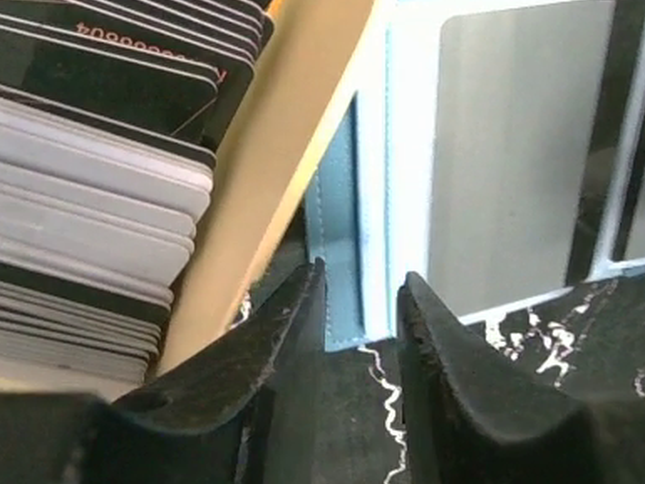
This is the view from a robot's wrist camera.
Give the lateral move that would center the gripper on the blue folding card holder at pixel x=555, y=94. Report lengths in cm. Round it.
right 5 centimeters
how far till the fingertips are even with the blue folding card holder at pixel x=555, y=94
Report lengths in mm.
41 millimeters
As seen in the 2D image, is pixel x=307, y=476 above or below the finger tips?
below
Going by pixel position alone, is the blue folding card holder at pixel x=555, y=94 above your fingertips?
yes
